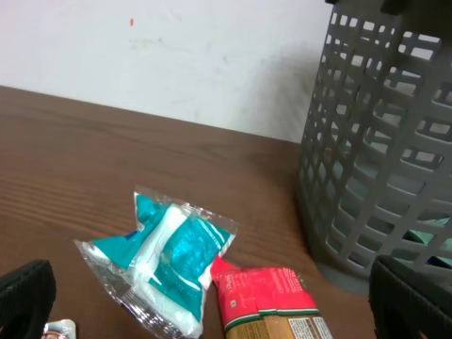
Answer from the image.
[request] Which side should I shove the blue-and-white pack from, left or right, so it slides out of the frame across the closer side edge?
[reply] right
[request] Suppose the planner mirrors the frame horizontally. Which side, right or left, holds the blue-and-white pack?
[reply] right
